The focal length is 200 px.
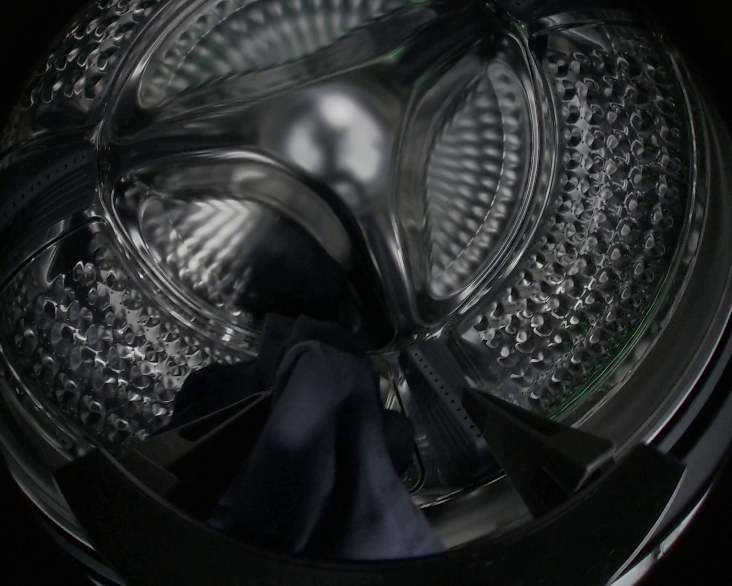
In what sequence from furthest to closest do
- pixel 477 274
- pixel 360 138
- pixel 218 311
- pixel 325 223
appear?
pixel 477 274
pixel 218 311
pixel 325 223
pixel 360 138

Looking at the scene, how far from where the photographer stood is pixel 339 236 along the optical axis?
168 millimetres

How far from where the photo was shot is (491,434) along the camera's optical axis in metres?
0.065

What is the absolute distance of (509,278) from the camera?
0.733 ft

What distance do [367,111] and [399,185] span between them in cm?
6.0

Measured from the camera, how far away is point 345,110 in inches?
4.07

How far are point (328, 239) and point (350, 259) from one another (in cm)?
2.8

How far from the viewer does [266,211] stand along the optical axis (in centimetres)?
15.4

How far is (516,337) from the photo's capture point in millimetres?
189

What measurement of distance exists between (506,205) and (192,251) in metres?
0.380

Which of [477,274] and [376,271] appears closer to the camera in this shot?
[376,271]

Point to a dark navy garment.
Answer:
(327, 457)

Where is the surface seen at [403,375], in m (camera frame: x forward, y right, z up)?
(0.232, 0.047, -0.103)

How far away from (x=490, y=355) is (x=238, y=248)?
0.298 metres

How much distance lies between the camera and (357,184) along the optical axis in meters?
0.140

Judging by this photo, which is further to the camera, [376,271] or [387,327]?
[387,327]

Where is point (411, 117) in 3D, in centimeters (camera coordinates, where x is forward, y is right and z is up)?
(10.9, 3.2, 12.4)

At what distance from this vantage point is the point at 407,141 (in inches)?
4.78
